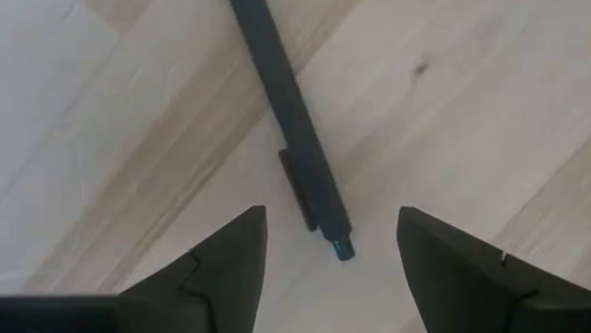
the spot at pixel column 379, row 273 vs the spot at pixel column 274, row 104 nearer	The spot at pixel column 274, row 104
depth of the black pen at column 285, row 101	11 centimetres
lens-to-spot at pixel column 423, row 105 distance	12 centimetres
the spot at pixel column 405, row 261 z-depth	10 centimetres
